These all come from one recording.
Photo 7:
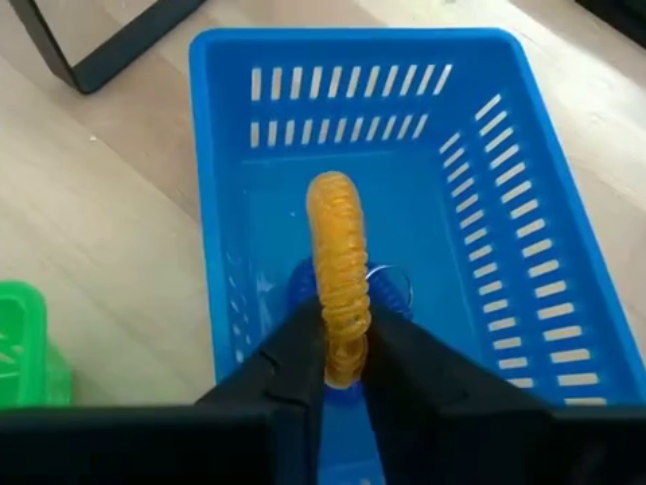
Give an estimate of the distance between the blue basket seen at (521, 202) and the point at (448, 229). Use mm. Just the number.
39
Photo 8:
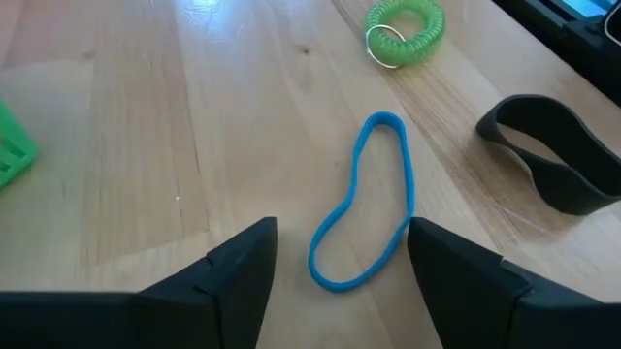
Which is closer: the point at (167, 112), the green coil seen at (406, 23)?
point at (167, 112)
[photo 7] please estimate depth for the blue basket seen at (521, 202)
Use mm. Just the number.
158
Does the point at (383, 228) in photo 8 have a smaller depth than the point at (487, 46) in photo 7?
Yes
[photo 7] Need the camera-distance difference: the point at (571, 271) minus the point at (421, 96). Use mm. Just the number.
-35
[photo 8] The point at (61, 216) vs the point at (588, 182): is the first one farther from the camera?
Yes
